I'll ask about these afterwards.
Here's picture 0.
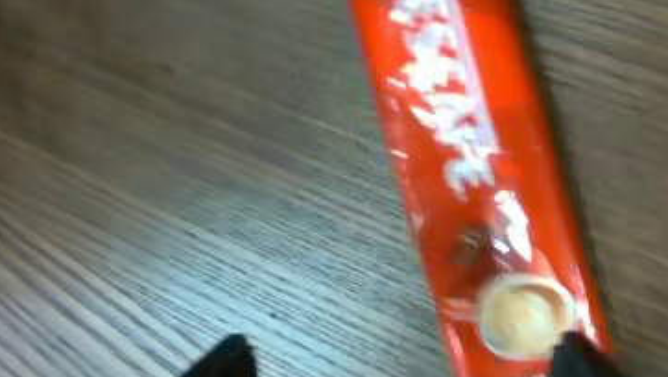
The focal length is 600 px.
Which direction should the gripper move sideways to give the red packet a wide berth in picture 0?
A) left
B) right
A) left
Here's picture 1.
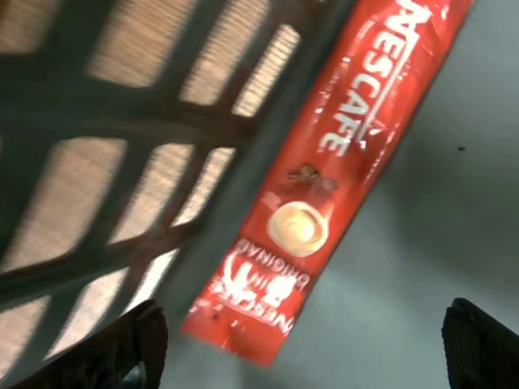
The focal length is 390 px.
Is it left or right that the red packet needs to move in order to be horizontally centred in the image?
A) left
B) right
A) left
